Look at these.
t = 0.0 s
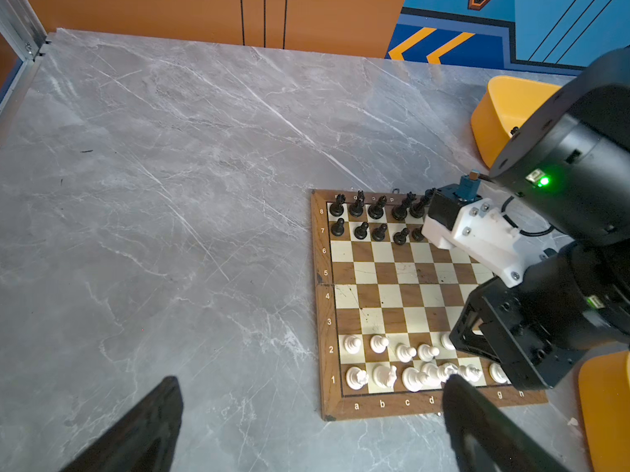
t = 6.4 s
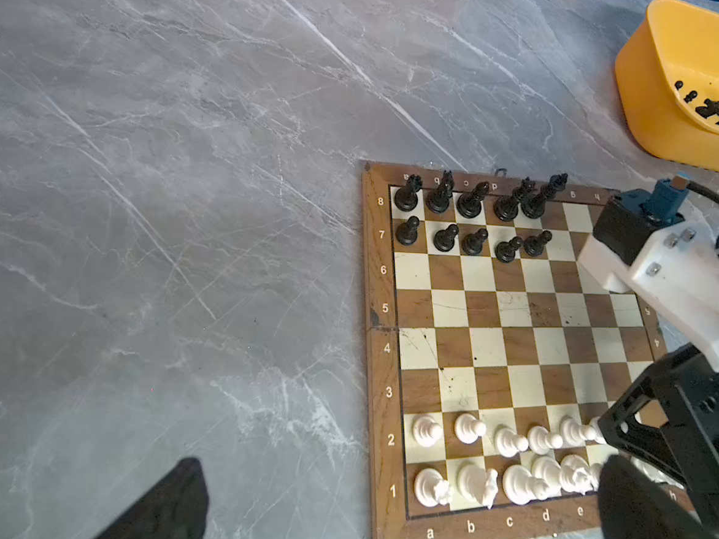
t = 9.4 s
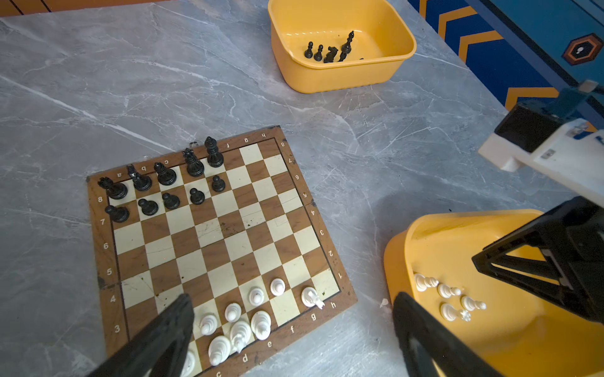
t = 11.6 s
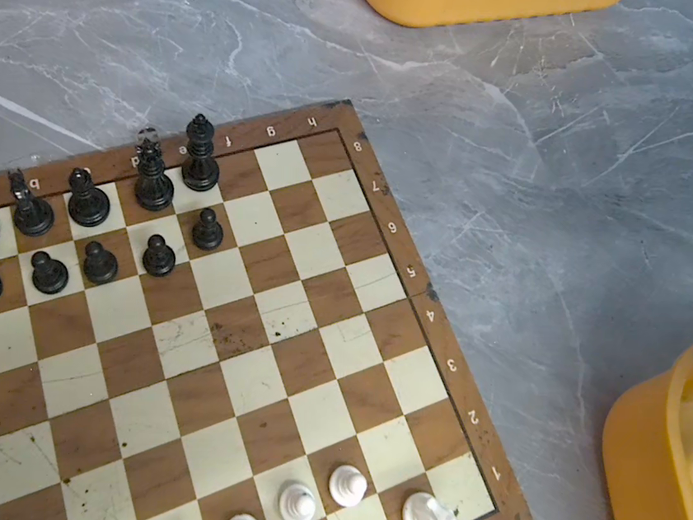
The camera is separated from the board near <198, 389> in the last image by 25.1 centimeters.
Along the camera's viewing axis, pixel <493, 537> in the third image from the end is 24.7 centimeters out.
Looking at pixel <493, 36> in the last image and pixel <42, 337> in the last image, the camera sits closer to pixel <42, 337> in the last image.
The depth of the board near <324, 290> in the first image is 30.8 centimeters.
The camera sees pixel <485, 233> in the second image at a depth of 28.6 centimeters.
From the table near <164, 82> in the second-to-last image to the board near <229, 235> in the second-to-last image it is 25.1 centimeters.
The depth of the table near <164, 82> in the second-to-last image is 32.5 centimeters.
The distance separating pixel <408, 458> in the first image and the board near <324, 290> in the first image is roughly 16.6 centimeters.
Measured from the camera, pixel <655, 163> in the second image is 39.7 centimeters away.
